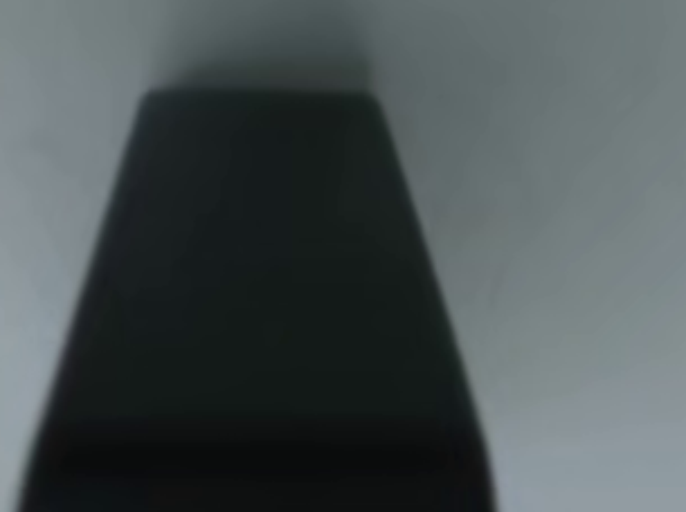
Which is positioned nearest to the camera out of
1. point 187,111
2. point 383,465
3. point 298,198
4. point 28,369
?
point 383,465

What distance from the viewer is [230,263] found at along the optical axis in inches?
4.83

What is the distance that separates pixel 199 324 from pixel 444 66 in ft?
0.28

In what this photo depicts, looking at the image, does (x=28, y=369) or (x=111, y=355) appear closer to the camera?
(x=111, y=355)

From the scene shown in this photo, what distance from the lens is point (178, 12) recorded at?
0.18 m

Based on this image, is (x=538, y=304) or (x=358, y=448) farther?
(x=538, y=304)

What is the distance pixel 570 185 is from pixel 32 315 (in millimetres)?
79

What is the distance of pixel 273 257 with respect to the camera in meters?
0.12

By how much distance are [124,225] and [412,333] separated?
0.04 meters

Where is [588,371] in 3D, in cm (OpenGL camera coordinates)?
(3.6, -1.7, -20.5)

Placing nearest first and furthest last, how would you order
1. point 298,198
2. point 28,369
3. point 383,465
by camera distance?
point 383,465 < point 298,198 < point 28,369

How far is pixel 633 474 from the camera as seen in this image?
0.695ft

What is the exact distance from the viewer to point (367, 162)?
154mm

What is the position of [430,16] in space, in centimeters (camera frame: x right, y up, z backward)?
(1.2, 3.3, -18.4)

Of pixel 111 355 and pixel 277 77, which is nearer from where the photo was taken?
pixel 111 355

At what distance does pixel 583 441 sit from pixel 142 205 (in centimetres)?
9.8

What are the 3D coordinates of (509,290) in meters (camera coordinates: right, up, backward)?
(0.024, -0.005, -0.199)

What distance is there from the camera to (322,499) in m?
0.09

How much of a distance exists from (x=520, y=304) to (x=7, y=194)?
7.5 cm

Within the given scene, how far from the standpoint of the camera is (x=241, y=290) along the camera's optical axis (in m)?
0.12

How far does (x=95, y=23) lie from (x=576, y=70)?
0.07 metres

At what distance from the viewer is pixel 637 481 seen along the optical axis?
0.697 ft

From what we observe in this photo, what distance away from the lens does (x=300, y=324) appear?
111 millimetres
